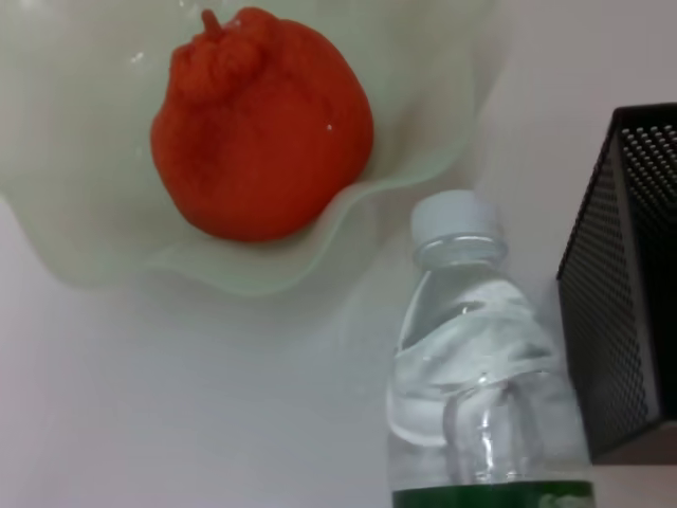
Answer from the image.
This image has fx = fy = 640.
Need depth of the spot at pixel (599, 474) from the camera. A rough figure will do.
0.22 m

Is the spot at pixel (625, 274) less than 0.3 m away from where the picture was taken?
yes

